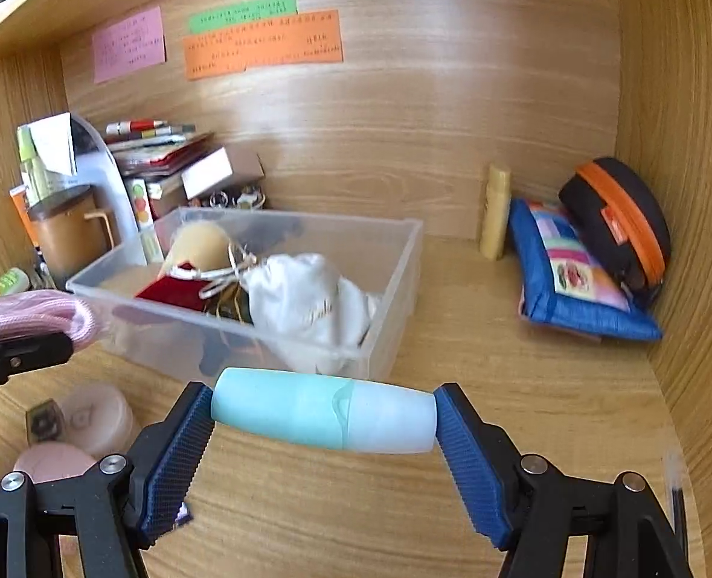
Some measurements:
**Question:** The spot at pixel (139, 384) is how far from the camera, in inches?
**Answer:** About 9.8 inches.

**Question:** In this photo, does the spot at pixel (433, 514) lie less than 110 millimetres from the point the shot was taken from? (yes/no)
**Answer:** No.

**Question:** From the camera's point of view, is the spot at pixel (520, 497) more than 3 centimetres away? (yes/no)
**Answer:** Yes.

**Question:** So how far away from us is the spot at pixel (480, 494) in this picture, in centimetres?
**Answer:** Roughly 7.4 centimetres from the viewpoint.

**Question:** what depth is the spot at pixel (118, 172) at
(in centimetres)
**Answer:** I'd say 34.1 centimetres.

